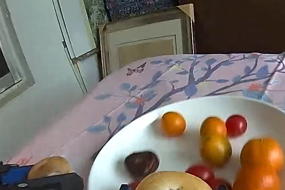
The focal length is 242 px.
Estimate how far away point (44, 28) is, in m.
1.162
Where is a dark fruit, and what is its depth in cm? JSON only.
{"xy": [142, 163], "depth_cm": 28.1}
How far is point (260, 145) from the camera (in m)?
0.231
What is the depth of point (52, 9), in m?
1.163
